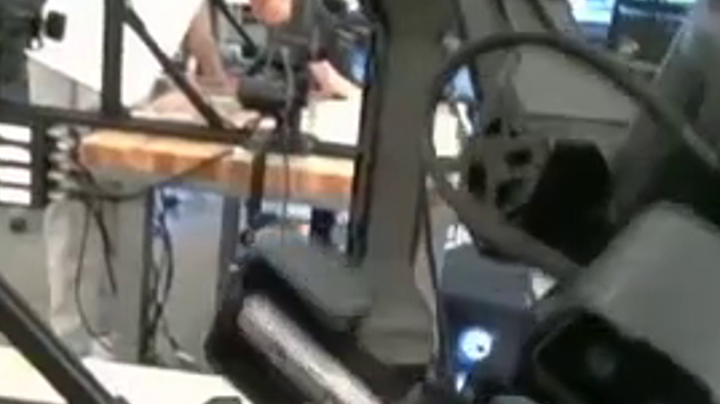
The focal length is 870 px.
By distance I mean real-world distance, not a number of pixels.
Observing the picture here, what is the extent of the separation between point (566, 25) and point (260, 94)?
1357 mm

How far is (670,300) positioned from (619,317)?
0.011 meters

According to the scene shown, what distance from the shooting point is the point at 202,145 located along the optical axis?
1.615 meters

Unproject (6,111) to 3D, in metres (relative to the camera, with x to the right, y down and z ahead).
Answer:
(-0.700, -0.179, 1.707)

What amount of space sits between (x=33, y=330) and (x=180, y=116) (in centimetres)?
118.0

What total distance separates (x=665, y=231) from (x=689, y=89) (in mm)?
50

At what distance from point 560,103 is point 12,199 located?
1638 mm

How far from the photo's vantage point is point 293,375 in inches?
9.31

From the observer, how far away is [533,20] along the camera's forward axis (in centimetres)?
37.8

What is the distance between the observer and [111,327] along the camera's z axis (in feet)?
6.097

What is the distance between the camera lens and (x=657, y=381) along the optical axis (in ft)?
0.625

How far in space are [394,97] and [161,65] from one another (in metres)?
1.233

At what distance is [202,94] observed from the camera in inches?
69.60

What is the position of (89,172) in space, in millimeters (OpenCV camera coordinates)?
(-520, -55, 1658)

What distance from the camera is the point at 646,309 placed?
190 millimetres

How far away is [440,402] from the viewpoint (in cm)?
22.4

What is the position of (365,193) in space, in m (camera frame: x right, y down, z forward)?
(0.002, -0.004, 0.543)

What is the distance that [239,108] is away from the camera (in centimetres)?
174.8
